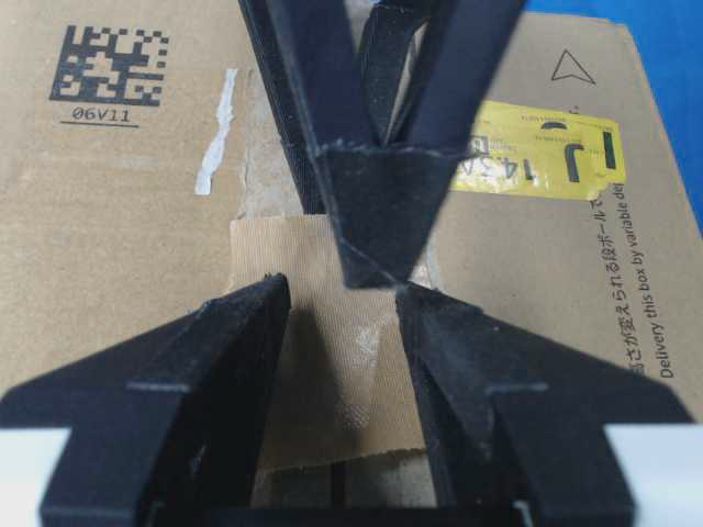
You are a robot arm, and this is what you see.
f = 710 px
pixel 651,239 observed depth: 196 mm
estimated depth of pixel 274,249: 177 mm
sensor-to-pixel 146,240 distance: 177 mm
